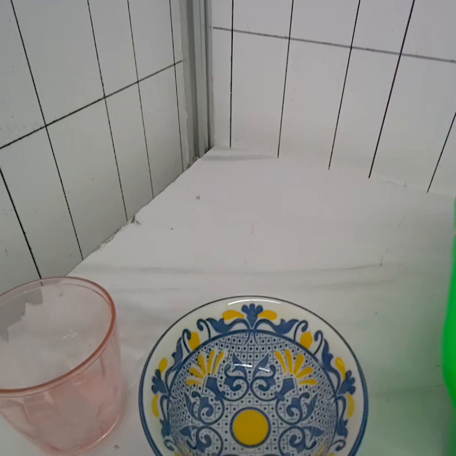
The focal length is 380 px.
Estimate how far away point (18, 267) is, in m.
0.37
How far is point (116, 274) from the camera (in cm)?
35.6
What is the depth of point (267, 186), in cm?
49.1
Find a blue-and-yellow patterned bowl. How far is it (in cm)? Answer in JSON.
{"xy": [253, 401], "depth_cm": 23.7}
